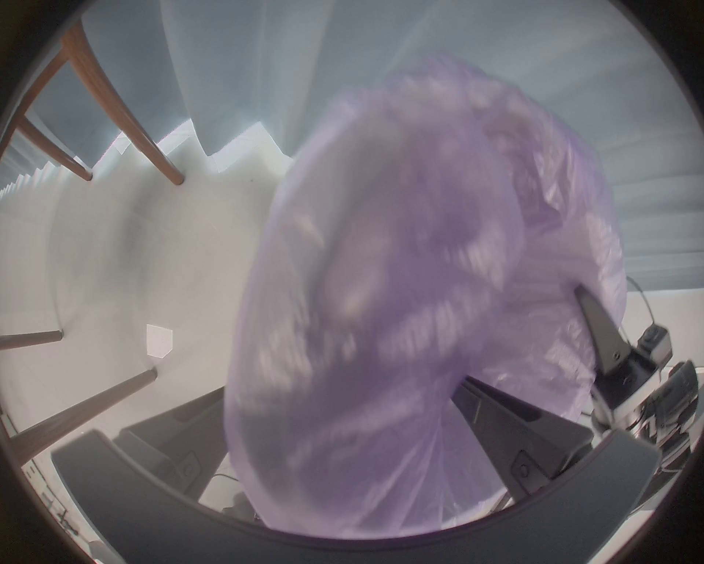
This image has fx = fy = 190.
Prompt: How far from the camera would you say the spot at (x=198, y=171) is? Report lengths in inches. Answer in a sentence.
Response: Seen from the camera, the spot at (x=198, y=171) lies at a depth of 12 in.

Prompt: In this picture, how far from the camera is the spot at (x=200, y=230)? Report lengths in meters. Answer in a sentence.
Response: Along the camera's viewing axis, the spot at (x=200, y=230) is 0.33 m out.

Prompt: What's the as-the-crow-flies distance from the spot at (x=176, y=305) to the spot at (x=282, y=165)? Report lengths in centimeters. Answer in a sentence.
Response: A string stretched from the spot at (x=176, y=305) to the spot at (x=282, y=165) would measure 39 cm.

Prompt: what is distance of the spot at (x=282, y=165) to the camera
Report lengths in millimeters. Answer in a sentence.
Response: The spot at (x=282, y=165) is at a depth of 388 mm.

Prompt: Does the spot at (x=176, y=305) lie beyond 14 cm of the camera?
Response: Yes.

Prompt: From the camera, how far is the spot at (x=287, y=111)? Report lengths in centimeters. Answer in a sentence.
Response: The spot at (x=287, y=111) has a depth from the camera of 26 cm.

